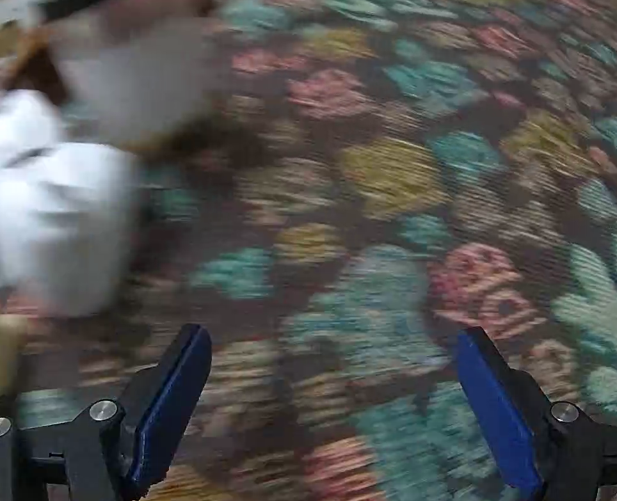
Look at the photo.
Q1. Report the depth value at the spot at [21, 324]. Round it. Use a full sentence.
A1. The distance from the camera to the spot at [21, 324] is 17 centimeters.

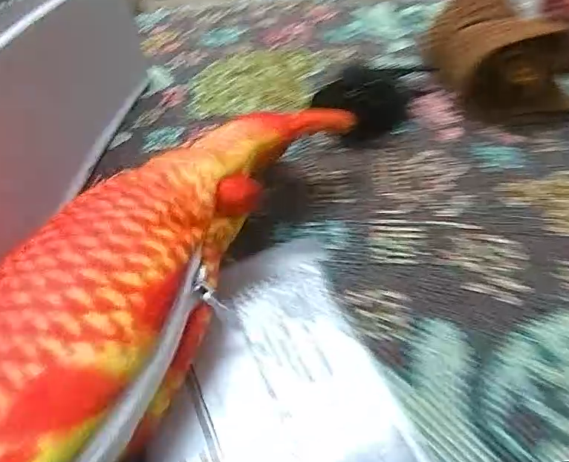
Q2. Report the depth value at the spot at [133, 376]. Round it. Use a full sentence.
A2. The distance from the camera to the spot at [133, 376] is 10 centimeters.

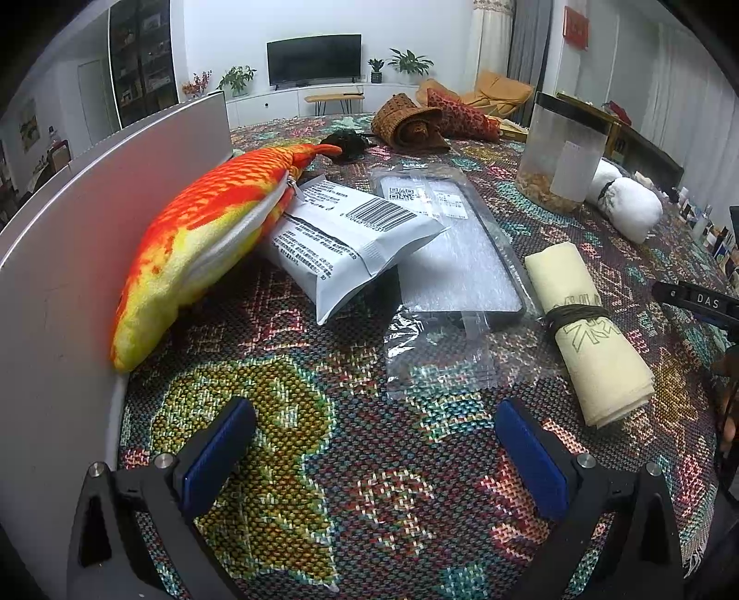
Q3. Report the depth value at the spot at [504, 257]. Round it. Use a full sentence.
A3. The distance from the camera to the spot at [504, 257] is 17 centimeters.

